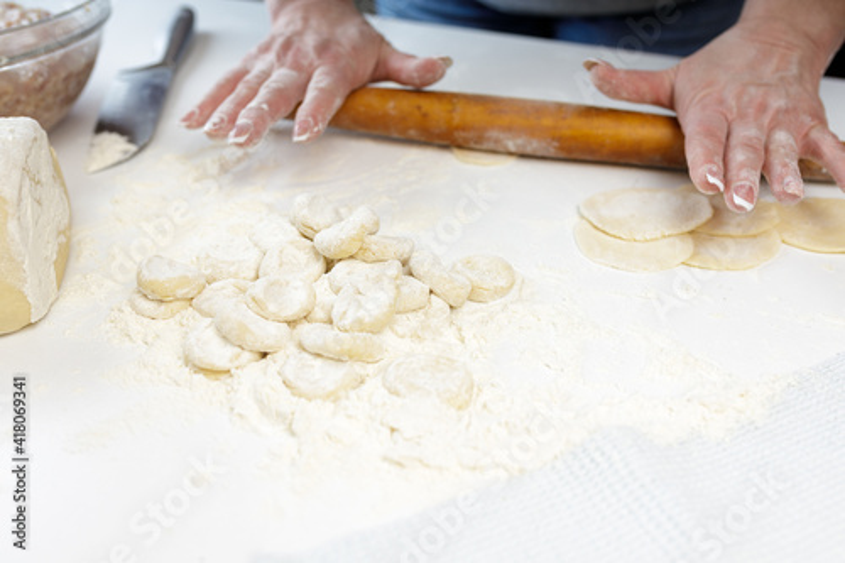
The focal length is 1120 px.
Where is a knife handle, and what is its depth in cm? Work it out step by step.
Location: (179, 36)
Endpoints: (169, 66), (190, 7)
Span in pixels = √((190 − 169)² + (66 − 7)²) = 63 px
Real span ≈ 5.2 cm
Depth = focal length × real span / span in pixels = 1120 × 5.2 / 63 = 92.4 cm
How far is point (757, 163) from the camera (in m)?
0.71
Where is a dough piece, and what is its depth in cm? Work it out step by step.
Location: (646, 212)
Endpoints: (582, 213), (712, 212)
Span in pixels = √((712 − 582)² + (213 − 212)²) = 130 px
Real span ≈ 8.6 cm
Depth = focal length × real span / span in pixels = 1120 × 8.6 / 130 = 74.1 cm
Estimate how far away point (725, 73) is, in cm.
76.5
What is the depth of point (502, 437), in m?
0.60
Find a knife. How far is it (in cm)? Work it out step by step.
Location: (137, 100)
Endpoints: (93, 171), (193, 10)
Span in pixels = √((193 − 93)² + (171 − 10)²) = 190 px
Real span ≈ 14.3 cm
Depth = focal length × real span / span in pixels = 1120 × 14.3 / 190 = 84.3 cm
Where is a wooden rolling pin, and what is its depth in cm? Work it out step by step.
Location: (523, 125)
Endpoints: (340, 109), (823, 169)
Span in pixels = √((823 − 340)² + (169 − 109)²) = 487 px
Real span ≈ 34.7 cm
Depth = focal length × real span / span in pixels = 1120 × 34.7 / 487 = 79.8 cm
